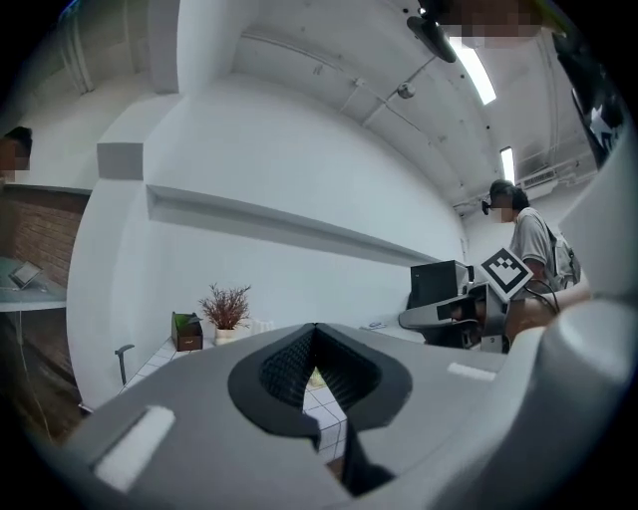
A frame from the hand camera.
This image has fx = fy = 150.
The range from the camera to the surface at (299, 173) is 96.7 cm.
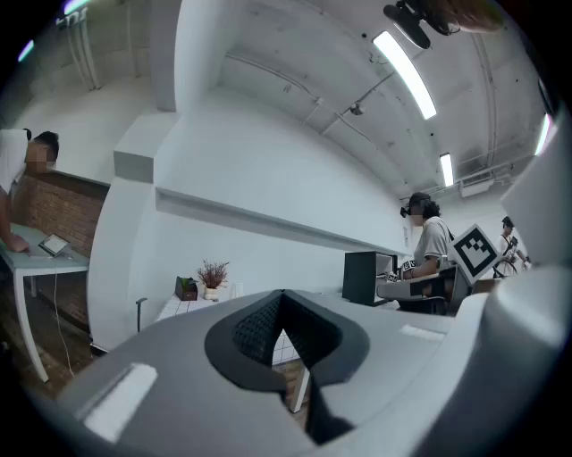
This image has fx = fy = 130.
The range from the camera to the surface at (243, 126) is 124.9 cm.
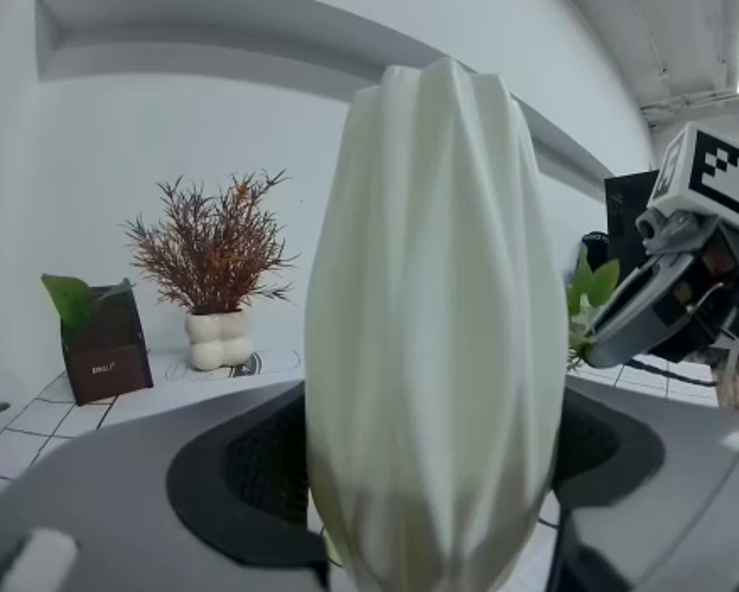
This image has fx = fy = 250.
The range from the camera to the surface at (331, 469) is 7.9 cm.
